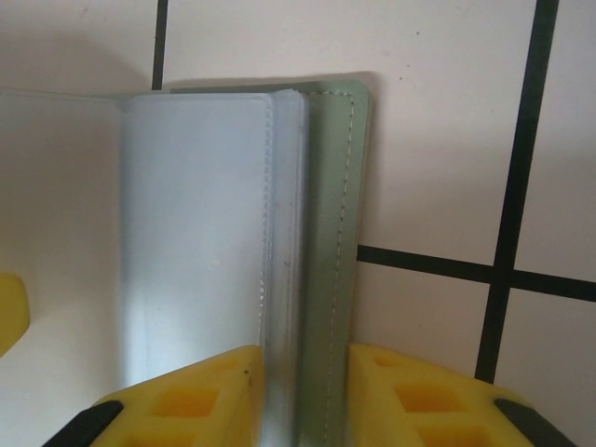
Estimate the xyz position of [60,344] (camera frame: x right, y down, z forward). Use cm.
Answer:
(-8.3, 4.1, 12.8)

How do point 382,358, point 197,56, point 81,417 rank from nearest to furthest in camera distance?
point 81,417 < point 382,358 < point 197,56

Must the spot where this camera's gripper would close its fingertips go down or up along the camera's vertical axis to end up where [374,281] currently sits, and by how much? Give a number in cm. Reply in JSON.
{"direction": "up", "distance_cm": 2.1}

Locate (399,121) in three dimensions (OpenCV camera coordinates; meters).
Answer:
(0.024, -0.024, 0.085)

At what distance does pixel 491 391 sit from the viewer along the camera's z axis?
0.064m

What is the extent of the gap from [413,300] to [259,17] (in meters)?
0.082

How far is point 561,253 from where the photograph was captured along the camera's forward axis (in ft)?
0.243

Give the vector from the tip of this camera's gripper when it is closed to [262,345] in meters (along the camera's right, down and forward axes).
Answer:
(-0.011, -0.004, 0.001)

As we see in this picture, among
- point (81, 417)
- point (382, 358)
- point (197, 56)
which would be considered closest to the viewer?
point (81, 417)

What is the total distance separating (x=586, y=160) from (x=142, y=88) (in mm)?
117

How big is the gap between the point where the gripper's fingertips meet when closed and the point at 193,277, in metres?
0.038

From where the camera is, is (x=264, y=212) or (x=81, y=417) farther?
(x=264, y=212)

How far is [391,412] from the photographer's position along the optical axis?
0.060m

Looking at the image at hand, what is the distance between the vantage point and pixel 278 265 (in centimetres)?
9.1

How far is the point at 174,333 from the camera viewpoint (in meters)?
0.106

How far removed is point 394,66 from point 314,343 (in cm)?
6.8

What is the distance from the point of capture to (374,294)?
0.089m

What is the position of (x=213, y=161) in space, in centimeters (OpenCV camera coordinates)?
(-2.2, -1.7, 9.6)

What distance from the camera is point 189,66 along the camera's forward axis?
10.6 centimetres

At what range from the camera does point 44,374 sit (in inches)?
5.29

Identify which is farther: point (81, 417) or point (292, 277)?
point (292, 277)

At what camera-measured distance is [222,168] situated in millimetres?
95

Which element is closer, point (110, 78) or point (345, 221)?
point (345, 221)

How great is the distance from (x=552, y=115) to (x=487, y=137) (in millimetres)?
12

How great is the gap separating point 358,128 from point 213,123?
38mm

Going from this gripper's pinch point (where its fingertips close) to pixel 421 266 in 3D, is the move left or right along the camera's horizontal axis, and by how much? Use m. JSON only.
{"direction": "right", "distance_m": 0.026}
